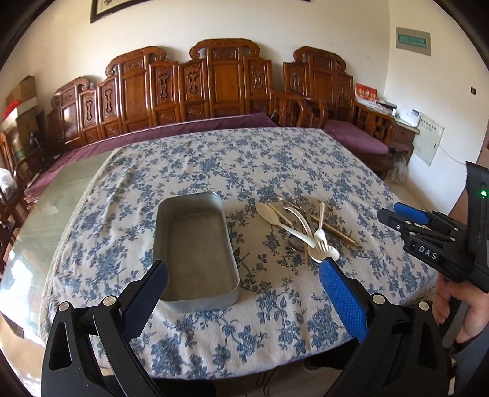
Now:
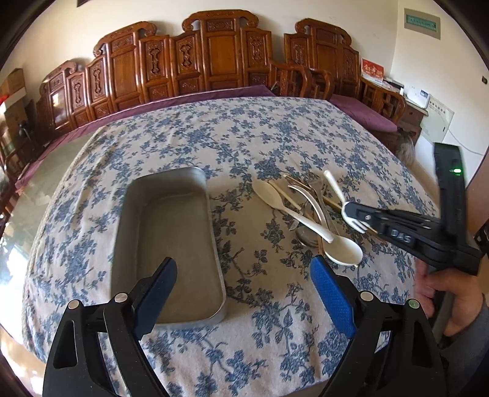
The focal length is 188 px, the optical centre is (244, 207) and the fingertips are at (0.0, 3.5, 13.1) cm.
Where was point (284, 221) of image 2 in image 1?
[280, 233]
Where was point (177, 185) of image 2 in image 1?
[198, 206]
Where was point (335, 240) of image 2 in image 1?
[316, 246]
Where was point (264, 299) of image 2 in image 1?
[265, 288]
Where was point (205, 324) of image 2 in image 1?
[221, 306]
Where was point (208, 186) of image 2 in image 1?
[223, 207]
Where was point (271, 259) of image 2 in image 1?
[270, 260]
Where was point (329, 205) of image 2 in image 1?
[315, 221]
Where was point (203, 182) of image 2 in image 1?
[219, 205]
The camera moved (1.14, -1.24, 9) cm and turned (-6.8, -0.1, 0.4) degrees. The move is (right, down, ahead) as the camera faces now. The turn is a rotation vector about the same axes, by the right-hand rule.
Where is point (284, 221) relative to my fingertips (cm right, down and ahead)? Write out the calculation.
Same point in image 1: (280, 233)
Lens distortion: too large to triangulate
Depth by eye ≈ 26.7 cm
Right of the camera = (x - centre x) × depth / focal length = (284 - 244) × 26.7 / 188 = 5.7 cm
Down from the camera = (y - centre y) × depth / focal length = (221 - 207) × 26.7 / 188 = 2.0 cm
Offset = (right, down, depth) - fingertips = (5.7, 2.0, 26.7) - (0.0, 3.5, 13.1) = (5.7, -1.5, 13.6) cm
Would the fingertips close on that exact spot? no
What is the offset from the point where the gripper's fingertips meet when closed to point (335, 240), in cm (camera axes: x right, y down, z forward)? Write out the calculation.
Same point in image 1: (316, 246)
Lens distortion: small
Without the rotation = (316, 246) rotated by (6.8, 0.1, -0.4) degrees = (315, 223)
Shift in x = 315 - 335 = -20 px
Pixels from centre = 315 - 244 = 71 px
Depth = (focal length × move right - pixels from centre × move ahead) / shift = (188 × 1.14 - 71 × 9) / (-20) = (214.32 - 639) / (-20) = -424.68 / (-20) = 21.2 cm
Right of the camera ≈ 11.3 cm
Down from the camera ≈ 4.1 cm
Offset = (right, down, depth) - fingertips = (11.3, 4.1, 21.2) - (0.0, 3.5, 13.1) = (11.3, 0.6, 8.1) cm
Would the fingertips close on that exact spot? no
